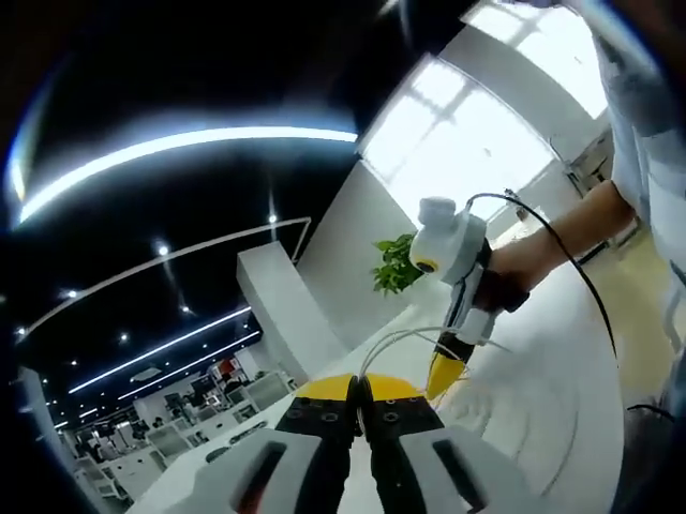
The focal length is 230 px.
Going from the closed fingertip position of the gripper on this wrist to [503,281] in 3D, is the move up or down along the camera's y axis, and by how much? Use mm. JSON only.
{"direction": "up", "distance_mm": 41}

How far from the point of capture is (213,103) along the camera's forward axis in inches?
49.07

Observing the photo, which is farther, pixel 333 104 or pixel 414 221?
pixel 414 221

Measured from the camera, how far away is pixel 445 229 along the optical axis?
0.651 feet

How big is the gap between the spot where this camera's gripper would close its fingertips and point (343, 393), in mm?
35

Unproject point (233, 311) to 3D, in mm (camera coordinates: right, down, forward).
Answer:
(-2675, 889, 4445)

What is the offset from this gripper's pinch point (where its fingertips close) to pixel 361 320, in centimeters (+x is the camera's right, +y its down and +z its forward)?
(11.9, 77.6, 357.2)

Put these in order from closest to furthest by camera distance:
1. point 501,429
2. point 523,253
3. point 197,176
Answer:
point 501,429 → point 523,253 → point 197,176

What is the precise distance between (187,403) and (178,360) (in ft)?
4.028

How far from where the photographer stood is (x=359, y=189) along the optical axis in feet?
9.757

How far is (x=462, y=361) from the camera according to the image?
0.568ft

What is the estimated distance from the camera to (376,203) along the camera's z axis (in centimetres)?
286.6

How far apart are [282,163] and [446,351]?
2.786 metres

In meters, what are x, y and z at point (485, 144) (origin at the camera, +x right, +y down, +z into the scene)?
(1.332, -1.296, 1.776)

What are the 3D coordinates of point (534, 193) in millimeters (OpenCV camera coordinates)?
(1736, -749, 1590)

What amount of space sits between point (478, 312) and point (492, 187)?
2353 mm

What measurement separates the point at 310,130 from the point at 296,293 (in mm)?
2072

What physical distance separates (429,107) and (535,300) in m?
2.643

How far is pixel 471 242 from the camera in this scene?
186mm

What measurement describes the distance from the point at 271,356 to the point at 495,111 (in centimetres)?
621.3

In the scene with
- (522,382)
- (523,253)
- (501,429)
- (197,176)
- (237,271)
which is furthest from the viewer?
(237,271)

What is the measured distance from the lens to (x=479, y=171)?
193.5cm

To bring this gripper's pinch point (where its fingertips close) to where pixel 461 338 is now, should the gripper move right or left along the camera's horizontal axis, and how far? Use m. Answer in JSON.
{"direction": "right", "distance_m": 0.093}

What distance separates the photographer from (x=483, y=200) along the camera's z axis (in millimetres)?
2028

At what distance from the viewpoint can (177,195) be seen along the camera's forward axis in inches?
69.90

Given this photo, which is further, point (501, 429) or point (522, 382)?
point (522, 382)

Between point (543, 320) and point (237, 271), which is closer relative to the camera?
point (543, 320)
